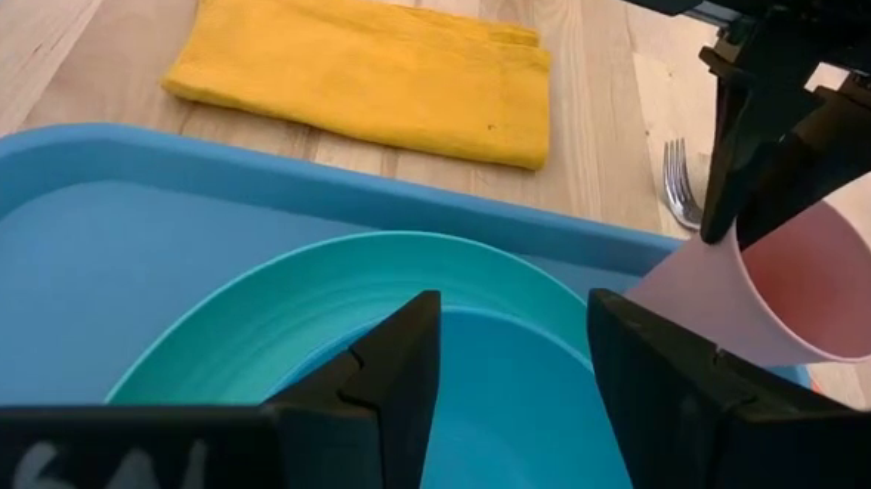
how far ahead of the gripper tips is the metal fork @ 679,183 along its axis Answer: 0.246 m
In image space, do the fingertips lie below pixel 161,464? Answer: no
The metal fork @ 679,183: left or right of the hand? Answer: right
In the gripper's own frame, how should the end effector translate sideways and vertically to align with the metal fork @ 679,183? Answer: right: 0.146 m, then down: 0.040 m
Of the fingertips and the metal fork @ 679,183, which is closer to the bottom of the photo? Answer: the fingertips
